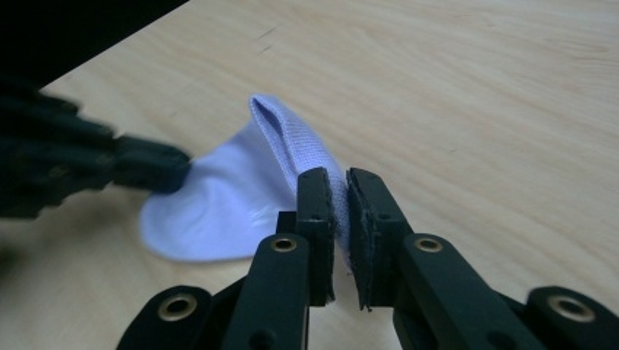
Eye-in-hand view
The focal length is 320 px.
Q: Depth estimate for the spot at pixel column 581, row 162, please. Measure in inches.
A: About 6.5 in
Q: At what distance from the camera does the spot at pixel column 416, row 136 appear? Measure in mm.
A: About 194 mm
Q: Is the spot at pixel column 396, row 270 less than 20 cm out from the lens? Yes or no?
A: Yes
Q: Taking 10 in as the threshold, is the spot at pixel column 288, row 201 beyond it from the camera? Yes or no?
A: No
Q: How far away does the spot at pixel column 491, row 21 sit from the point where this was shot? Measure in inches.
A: About 9.8 in
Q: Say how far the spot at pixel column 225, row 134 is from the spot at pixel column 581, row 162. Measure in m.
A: About 0.212 m
